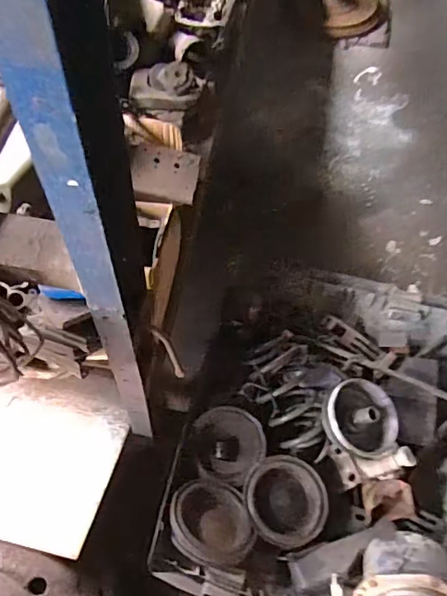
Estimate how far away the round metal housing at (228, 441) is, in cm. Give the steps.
Edge pixels: (235, 406), (235, 486)
Actual span ≈ 20.3 cm
Span in pixels = 486 - 406 = 80 px
Focal length ≈ 510 px
Distance = focal length * actual span / span in pixels = 510 * 20.3 / 80 = 129.4 cm
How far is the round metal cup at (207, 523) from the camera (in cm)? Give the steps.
Edge pixels: (211, 479), (212, 567)
Actual span ≈ 20.2 cm
Span in pixels = sqrt((212 - 211)^2 + (567 - 479)^2) = 88 px
Distance = focal length * actual span / span in pixels = 510 * 20.2 / 88 = 117.1 cm
